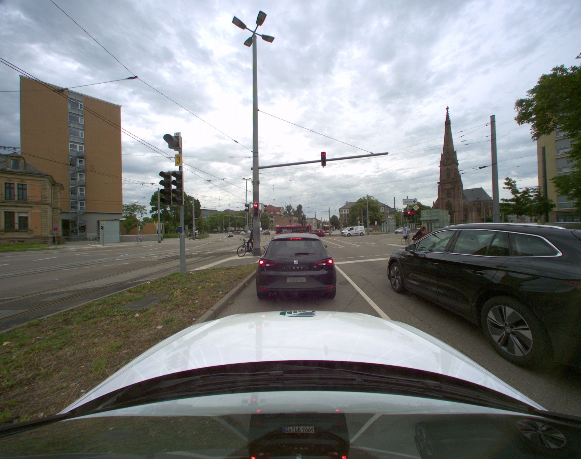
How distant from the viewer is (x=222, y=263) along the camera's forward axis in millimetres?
10530

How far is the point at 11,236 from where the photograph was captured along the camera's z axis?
3122 cm

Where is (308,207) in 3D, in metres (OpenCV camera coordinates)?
(2.45, -3.67, 38.57)

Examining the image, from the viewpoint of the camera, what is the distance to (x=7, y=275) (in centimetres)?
933

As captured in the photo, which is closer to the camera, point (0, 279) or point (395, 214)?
point (0, 279)

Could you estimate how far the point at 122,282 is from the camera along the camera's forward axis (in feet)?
23.6

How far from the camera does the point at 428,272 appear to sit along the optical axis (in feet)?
12.8

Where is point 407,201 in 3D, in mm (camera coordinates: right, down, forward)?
(10243, -2391, 19750)

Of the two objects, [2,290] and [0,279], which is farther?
[0,279]

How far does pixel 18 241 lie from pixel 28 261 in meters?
29.3

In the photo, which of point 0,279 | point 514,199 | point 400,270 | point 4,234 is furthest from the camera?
point 4,234

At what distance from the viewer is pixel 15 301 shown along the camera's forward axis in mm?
5254

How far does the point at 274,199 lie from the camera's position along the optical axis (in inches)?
1114

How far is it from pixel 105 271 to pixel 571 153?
130 ft

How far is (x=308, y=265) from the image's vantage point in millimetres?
4256

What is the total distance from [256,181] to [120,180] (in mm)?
68839

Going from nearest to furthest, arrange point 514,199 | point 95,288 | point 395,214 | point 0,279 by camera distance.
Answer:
point 95,288
point 0,279
point 514,199
point 395,214

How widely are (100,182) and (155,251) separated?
190ft

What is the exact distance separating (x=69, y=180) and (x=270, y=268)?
76817mm

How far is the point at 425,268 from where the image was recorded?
13.0 ft

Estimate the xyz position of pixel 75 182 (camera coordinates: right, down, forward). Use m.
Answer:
(-55.95, -11.63, 55.42)

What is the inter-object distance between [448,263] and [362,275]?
13.1 feet

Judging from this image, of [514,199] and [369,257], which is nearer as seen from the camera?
[369,257]
